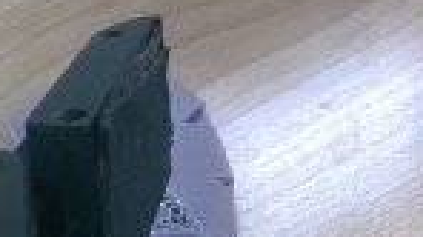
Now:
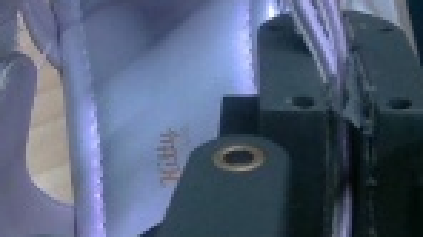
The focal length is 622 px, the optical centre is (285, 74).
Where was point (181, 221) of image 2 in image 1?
on the gripper
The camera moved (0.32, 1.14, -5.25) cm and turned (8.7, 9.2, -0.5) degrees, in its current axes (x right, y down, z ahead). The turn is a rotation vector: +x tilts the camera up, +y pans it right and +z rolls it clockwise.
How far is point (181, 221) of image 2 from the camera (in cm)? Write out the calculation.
Match in image 1: it moves with the camera, so can't triangulate
Depth ~ 6.6 cm
